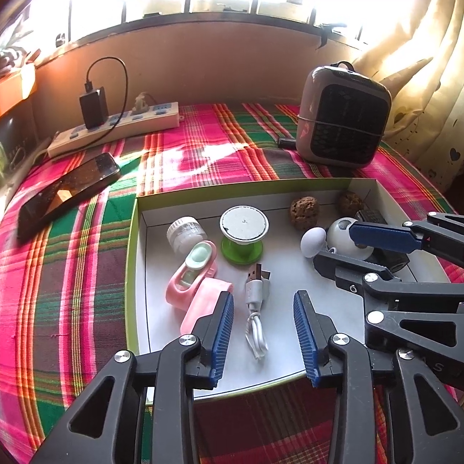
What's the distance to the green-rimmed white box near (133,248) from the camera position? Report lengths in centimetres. 13.1 centimetres
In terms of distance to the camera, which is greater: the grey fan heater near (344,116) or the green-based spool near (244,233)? the grey fan heater
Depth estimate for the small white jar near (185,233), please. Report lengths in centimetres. 14.9 centimetres
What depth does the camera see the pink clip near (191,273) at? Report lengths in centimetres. 13.6 centimetres
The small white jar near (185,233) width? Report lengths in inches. 1.1 inches
